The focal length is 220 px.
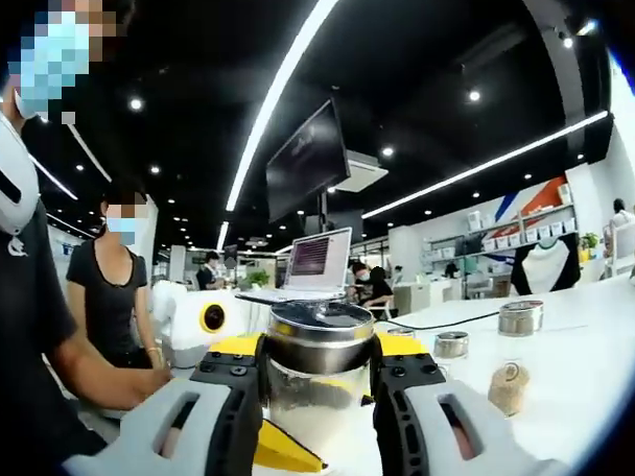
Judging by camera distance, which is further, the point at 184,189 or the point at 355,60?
the point at 184,189

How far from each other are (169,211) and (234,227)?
2039mm

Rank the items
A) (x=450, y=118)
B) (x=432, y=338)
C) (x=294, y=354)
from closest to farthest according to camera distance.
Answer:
(x=294, y=354) < (x=432, y=338) < (x=450, y=118)

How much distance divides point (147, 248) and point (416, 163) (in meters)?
5.760

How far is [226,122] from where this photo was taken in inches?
101.74

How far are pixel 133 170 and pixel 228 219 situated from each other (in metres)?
3.134

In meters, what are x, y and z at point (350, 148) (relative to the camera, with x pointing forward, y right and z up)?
(3.363, 0.534, 1.451)

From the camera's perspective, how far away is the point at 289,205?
0.970 m

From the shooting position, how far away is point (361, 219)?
2.070m

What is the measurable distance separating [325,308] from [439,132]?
3.643 metres

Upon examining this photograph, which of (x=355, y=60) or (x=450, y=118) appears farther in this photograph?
(x=450, y=118)

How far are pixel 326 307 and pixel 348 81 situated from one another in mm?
2733

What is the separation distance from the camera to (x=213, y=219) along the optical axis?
5.934m

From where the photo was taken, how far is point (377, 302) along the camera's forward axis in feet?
7.754

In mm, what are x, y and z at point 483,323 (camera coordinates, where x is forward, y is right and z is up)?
(475, 482, -250)

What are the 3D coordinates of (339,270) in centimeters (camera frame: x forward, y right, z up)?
(77.2, 7.9, -11.6)

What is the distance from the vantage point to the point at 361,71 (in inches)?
75.51

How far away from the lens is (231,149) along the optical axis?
3.204 metres

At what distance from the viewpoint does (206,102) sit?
2.166 meters

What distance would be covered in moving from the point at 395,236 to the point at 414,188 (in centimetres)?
165.3

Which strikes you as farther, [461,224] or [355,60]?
[461,224]

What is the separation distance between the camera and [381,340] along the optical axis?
0.093 meters

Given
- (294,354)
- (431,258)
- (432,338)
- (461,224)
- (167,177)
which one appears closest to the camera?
(294,354)
